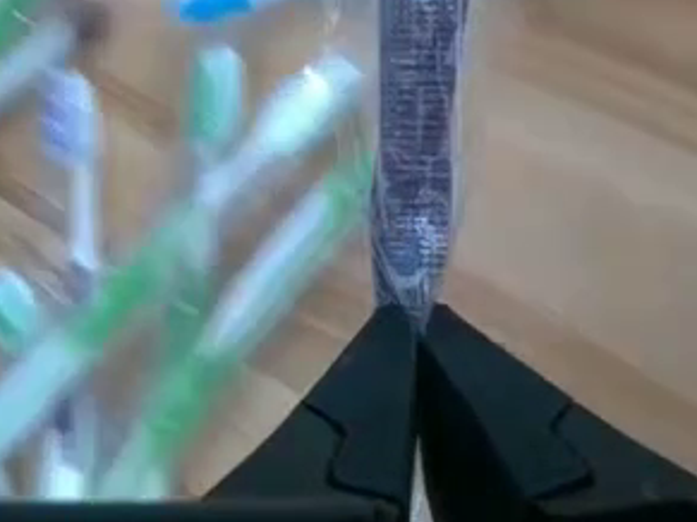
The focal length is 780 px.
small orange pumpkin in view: No.
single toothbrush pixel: column 422, row 53
